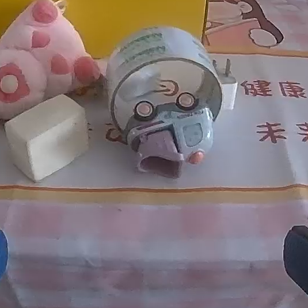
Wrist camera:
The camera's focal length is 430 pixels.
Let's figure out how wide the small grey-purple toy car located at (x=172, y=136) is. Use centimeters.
approximately 5.7 cm
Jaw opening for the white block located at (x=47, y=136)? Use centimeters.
approximately 5.8 cm
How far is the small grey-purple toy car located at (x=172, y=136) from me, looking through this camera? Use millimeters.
approximately 283 mm
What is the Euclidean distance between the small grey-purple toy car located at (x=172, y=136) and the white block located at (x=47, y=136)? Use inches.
approximately 3.3 in
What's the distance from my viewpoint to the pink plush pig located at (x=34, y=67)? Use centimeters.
approximately 32.0 cm
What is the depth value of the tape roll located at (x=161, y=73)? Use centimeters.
approximately 28.2 cm
